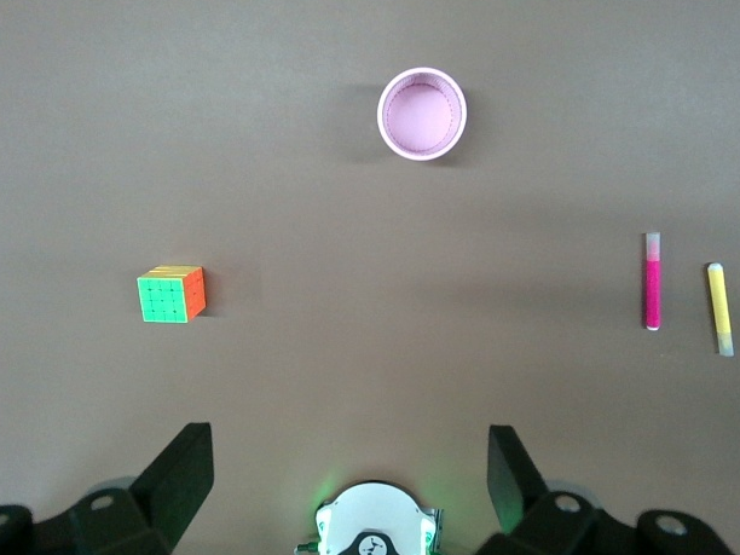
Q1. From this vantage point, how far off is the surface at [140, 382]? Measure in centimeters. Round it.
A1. I'd say 70 cm.

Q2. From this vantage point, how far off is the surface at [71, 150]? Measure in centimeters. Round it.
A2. I'd say 61 cm.

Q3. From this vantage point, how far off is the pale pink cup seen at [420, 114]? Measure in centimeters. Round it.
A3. I'd say 55 cm.

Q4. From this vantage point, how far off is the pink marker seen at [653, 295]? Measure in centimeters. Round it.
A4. I'd say 59 cm.

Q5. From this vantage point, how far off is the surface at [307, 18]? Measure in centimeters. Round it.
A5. I'd say 54 cm.

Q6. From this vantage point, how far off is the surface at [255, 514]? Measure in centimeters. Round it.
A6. I'd say 75 cm.

